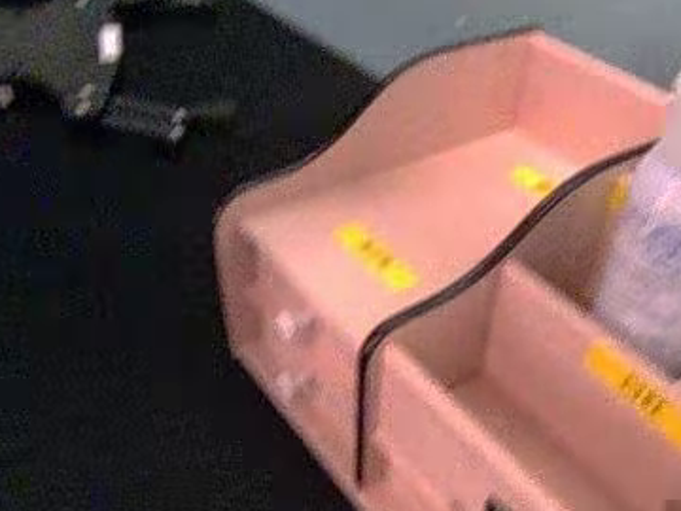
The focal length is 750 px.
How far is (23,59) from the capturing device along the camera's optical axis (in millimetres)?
355

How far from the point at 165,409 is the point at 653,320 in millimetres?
228

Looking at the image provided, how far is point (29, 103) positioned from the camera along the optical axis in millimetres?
367

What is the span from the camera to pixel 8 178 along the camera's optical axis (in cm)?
52.5

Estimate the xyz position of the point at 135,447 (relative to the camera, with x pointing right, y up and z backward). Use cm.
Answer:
(-9.4, -8.8, -34.1)

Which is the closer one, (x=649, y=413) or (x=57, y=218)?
(x=649, y=413)

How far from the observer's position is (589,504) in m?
0.266

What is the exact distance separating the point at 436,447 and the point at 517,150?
0.198 metres

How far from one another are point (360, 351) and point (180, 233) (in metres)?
0.238

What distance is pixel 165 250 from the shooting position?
0.463 metres

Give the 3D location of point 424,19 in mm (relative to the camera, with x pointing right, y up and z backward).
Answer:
(68, 186, -603)

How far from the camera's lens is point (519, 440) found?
0.290 metres

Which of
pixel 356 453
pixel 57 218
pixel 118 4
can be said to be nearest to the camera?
pixel 356 453

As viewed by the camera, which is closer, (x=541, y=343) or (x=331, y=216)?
(x=541, y=343)

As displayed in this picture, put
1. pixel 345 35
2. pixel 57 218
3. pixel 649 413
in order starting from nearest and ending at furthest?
pixel 649 413 → pixel 57 218 → pixel 345 35

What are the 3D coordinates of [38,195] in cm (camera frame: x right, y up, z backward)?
(-19.9, 3.8, -50.9)

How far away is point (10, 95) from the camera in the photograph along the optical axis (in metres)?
0.359

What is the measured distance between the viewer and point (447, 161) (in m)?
0.389

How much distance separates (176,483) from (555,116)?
26.0 centimetres

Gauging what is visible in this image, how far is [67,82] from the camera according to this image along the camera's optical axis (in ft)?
1.157

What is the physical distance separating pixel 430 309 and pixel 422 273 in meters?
0.041

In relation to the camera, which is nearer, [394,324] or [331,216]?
[394,324]

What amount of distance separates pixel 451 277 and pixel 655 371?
0.098 meters
